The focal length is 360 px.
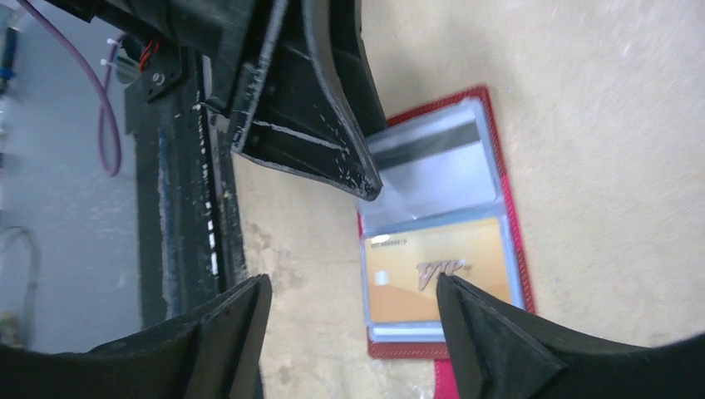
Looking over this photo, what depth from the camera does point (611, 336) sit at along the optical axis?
0.584 ft

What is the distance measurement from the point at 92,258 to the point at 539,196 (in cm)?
48.1

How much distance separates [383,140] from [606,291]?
6.11 inches

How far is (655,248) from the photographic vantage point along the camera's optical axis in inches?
6.87

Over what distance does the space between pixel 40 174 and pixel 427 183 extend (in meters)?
0.621

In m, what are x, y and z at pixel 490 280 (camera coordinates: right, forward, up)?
(0.073, 0.199, -0.043)

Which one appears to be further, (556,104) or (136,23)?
(136,23)

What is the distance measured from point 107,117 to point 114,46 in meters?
0.099

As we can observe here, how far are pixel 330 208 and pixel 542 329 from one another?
21.1 cm

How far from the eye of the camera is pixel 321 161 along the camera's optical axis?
0.654ft

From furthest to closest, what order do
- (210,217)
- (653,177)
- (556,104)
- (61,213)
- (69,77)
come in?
1. (69,77)
2. (61,213)
3. (210,217)
4. (556,104)
5. (653,177)

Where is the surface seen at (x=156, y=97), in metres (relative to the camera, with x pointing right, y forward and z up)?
(-0.231, 0.409, 0.121)

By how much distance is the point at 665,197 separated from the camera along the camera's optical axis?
176 mm

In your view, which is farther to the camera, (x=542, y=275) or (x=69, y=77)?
(x=69, y=77)

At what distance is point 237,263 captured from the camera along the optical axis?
32.0 cm

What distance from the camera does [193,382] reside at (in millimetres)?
76

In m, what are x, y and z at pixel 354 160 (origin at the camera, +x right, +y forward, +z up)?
(-0.002, 0.195, 0.024)

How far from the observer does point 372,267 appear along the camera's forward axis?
0.781 ft

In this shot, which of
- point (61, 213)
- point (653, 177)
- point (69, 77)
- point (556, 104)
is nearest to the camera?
point (653, 177)

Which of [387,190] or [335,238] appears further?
[335,238]

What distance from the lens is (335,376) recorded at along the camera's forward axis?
25.2 centimetres

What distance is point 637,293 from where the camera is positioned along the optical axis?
0.576 feet

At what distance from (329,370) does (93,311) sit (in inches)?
12.67
